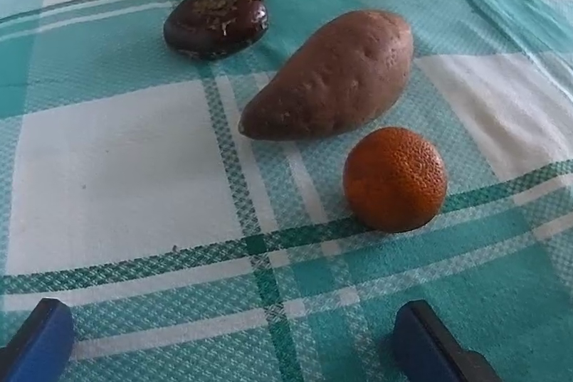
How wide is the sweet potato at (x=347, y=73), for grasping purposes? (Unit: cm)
3.4 cm.
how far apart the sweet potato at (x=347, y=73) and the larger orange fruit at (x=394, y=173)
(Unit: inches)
1.5 in.
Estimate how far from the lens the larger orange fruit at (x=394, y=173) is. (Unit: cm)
11.8 cm.
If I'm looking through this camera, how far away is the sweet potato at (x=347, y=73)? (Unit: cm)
13.4 cm.
